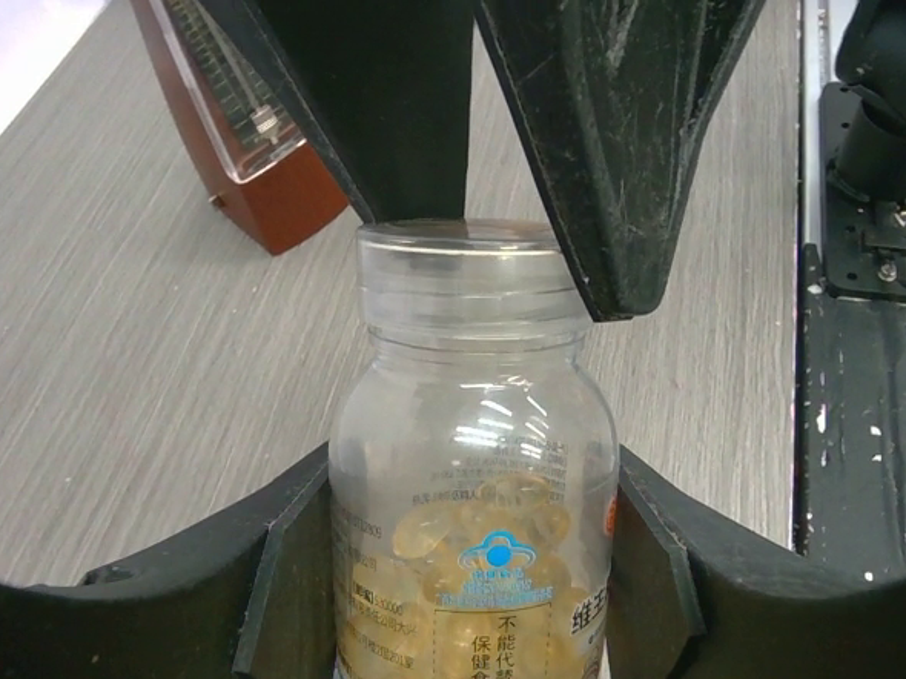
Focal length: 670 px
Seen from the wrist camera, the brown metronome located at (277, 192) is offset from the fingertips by 5.5 inches to the left.
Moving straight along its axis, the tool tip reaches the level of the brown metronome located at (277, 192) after 12.4 inches.
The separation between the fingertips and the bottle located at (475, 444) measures 2.1 inches.
